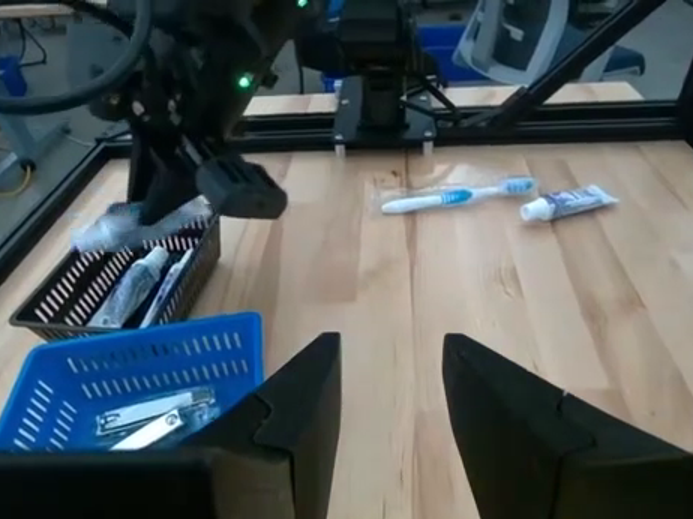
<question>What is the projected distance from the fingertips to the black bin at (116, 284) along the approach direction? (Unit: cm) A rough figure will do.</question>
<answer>Roughly 31 cm.</answer>
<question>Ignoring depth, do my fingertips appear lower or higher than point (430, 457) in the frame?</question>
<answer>Higher.</answer>
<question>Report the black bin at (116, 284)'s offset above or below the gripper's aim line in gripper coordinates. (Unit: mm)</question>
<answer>Down: 102 mm.</answer>
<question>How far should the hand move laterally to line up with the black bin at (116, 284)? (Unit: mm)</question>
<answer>Left: 223 mm.</answer>
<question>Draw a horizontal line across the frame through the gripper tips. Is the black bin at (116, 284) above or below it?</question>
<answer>Above.</answer>
